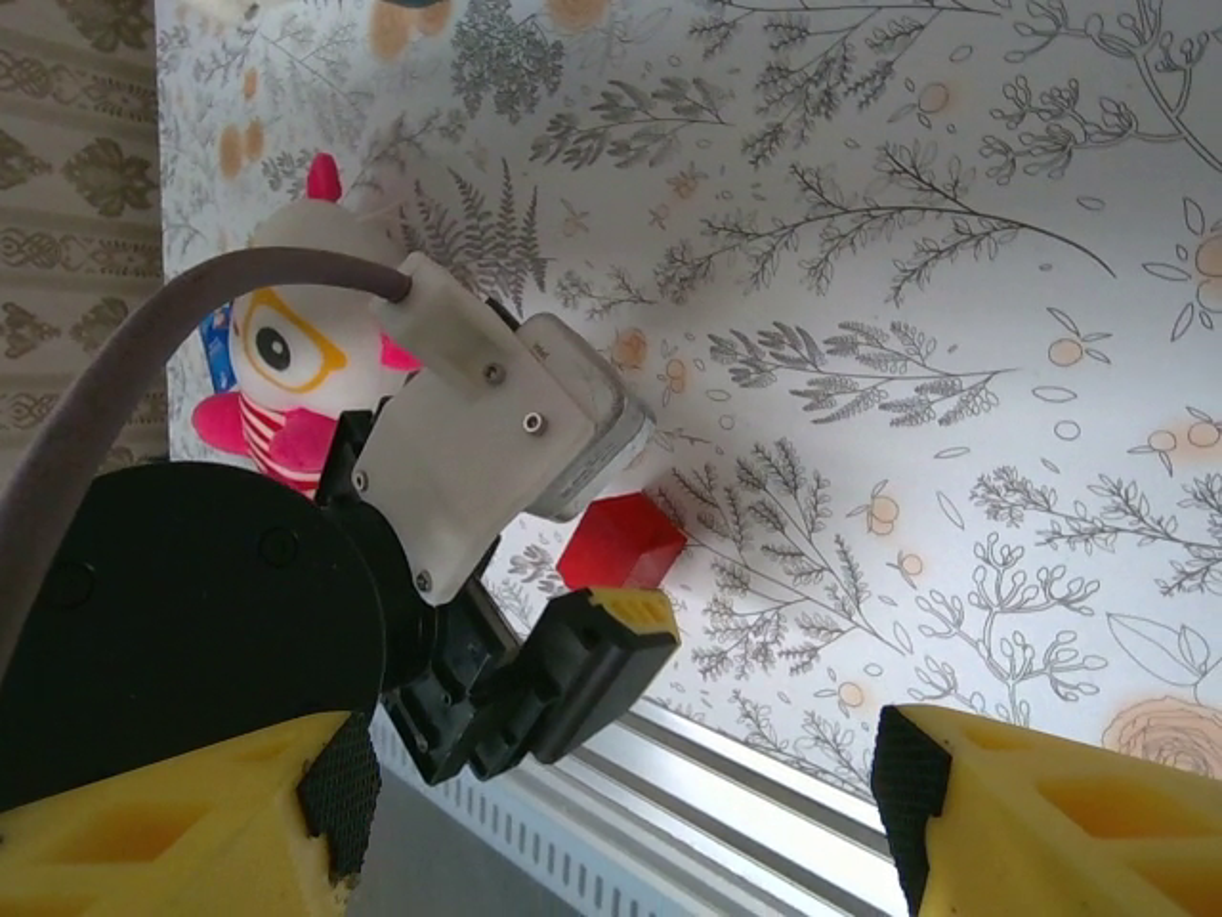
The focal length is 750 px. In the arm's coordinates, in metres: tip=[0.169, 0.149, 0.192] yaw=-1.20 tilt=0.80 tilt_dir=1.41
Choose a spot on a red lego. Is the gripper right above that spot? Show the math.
Red lego: at (621, 541)
Spot straight below the gripper: (1007, 538)
Gap right in the picture ~ -0.133 m
Gap up in the picture ~ -0.011 m
Picture right, in the arm's axes = (cos(yaw), sin(yaw)) = (cos(-1.20), sin(-1.20)) = (0.362, -0.932)
Picture up, in the arm's axes = (-sin(yaw), cos(yaw)) = (0.932, 0.362)
Move = gap right * picture right + gap up * picture up = -0.133 * (0.362, -0.932) + (-0.011) * (0.932, 0.362) = (-0.058, 0.120) m
New position = tip + move = (0.169, 0.149) + (-0.058, 0.120) = (0.111, 0.269) m
Length of the move = sqrt((-0.058)**2 + 0.120**2) = 0.133 m
Lined up (within 0.02 m)? 0.133 >= 0.02, so no
